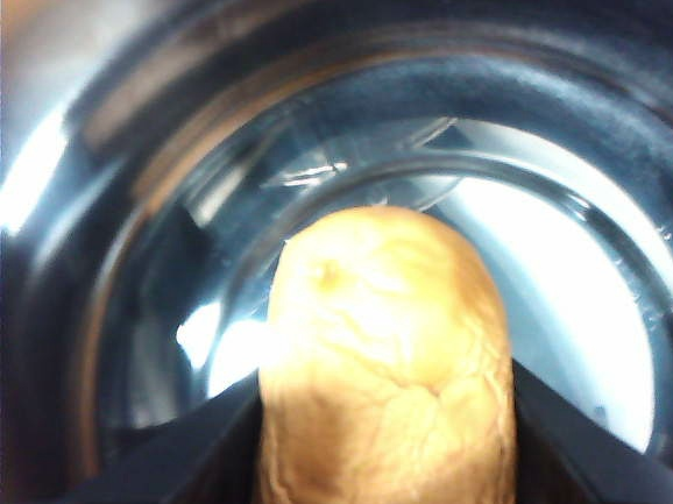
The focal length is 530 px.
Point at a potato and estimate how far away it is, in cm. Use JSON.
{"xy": [387, 377], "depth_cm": 8.3}
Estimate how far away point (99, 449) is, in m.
0.127
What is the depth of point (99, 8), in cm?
9.4
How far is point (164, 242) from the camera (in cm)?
13.5
